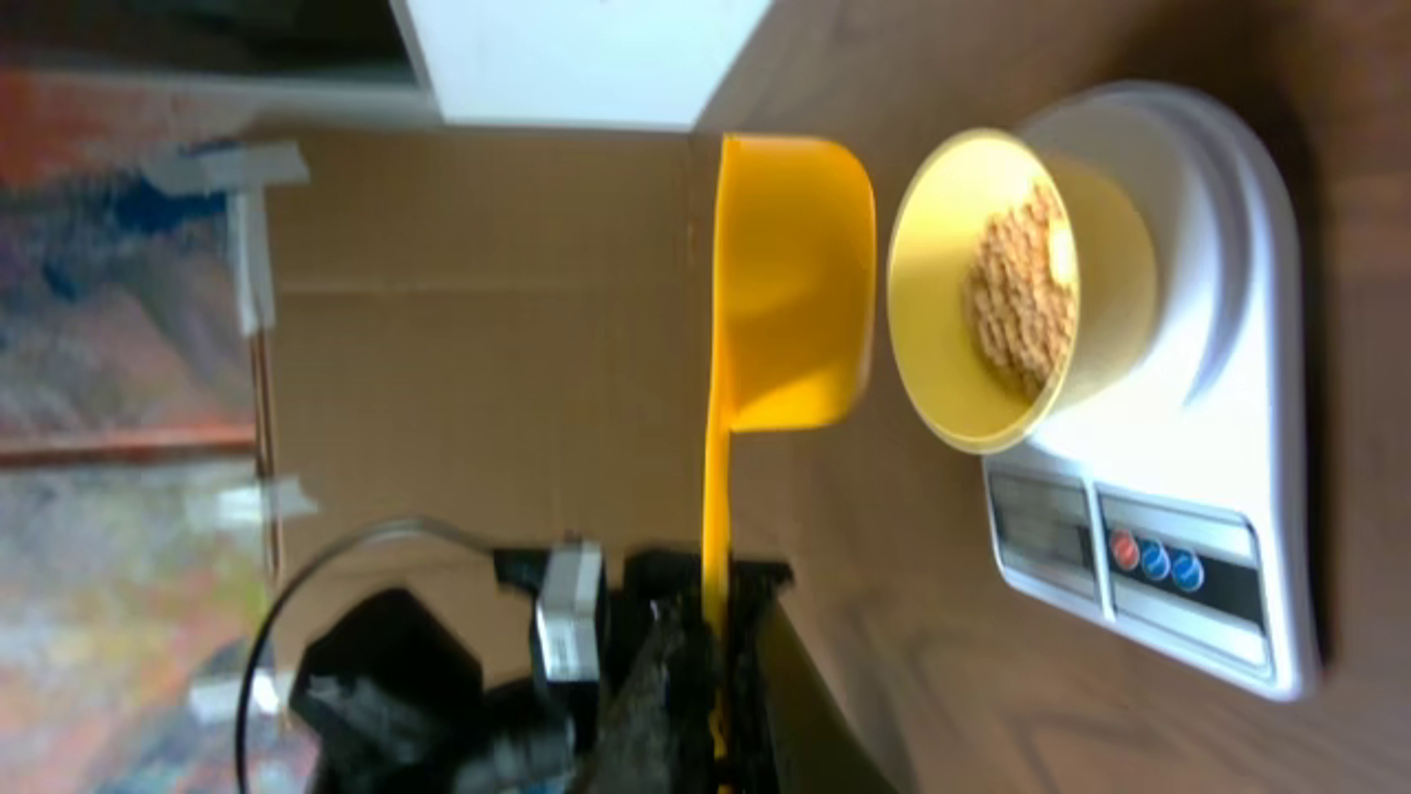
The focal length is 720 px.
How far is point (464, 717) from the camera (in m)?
0.340
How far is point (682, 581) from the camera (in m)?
0.381
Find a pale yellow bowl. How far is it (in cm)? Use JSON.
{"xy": [977, 177], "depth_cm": 28.9}
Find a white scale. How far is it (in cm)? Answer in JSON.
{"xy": [1149, 497], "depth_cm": 27.2}
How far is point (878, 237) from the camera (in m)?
0.516
